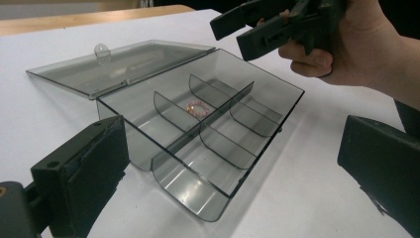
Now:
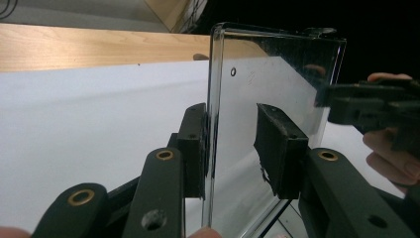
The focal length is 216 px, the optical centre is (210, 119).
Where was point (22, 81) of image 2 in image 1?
out of view
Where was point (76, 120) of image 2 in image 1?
[9, 61]
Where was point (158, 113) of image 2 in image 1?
[84, 52]
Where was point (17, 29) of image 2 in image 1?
out of view
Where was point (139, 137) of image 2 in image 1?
[66, 65]
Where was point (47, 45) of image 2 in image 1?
out of view
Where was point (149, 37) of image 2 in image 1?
[78, 17]
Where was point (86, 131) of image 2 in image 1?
[19, 66]
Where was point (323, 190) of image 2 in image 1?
on the gripper
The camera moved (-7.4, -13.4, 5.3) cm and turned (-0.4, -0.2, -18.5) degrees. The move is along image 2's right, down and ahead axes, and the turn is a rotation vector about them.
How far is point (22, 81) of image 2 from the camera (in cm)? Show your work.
In image 1: out of view, so can't triangulate
Estimated depth ≈ 18.5 cm
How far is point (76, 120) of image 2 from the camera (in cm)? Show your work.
In image 1: (9, 61)
Lens distortion: small
Corrected for the turn = (9, 61) rotated by (0.4, 0.2, 18.5) degrees = (39, -1)
Disparity in y = -1 - 120 = -121 px
Pixels from centre = -1 - 119 = -120 px
Depth = (focal length × move down - pixels from centre × move ahead) / disparity = (216 × (-13.4) - (-120) × 5.3) / (-121) = (-2894.4 - (-636)) / (-121) = -2258.4 / (-121) = 18.7 cm
